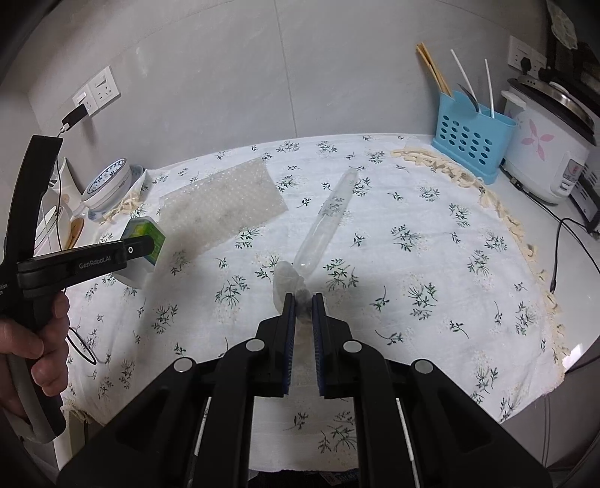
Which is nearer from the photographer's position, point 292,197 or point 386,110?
point 292,197

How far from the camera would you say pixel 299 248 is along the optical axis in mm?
289

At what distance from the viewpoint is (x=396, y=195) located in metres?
0.33

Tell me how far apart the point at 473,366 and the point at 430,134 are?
489 millimetres

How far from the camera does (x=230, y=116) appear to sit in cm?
41.5

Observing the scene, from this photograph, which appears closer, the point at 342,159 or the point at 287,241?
the point at 287,241

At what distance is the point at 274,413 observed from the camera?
0.17m

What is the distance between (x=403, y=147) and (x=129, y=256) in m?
0.48

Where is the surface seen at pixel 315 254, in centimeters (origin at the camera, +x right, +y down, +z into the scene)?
(1.2, 1.2, 28.1)

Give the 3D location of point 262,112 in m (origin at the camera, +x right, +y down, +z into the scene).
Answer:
(-0.089, -0.272, 0.415)

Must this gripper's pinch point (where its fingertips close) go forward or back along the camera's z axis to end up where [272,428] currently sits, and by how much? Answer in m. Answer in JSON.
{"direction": "forward", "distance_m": 0.035}

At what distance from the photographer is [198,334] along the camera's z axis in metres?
0.23

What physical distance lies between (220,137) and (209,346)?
0.43 m

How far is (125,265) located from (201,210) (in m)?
0.25

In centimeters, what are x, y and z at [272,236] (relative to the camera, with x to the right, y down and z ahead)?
(-4.4, -1.1, 30.5)

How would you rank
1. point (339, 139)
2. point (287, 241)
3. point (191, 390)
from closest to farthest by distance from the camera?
point (191, 390) → point (287, 241) → point (339, 139)

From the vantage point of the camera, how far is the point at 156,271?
0.29 meters

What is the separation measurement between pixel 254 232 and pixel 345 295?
0.493ft

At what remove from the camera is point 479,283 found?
8.79 inches

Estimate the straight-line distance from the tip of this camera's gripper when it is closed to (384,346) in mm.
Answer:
125

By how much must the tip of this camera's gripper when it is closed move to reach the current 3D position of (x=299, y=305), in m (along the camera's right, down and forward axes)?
(-0.005, -0.001, 0.003)

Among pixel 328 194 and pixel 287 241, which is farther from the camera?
pixel 328 194

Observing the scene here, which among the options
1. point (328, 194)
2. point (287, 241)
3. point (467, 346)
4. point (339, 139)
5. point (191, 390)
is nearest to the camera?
point (191, 390)

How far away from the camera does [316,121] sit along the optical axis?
1.433 ft

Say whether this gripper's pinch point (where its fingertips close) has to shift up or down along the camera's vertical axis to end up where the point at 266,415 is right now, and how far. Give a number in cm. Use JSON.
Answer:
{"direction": "down", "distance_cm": 12.6}

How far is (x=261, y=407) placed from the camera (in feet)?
0.59

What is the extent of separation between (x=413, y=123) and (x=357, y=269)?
0.39 meters
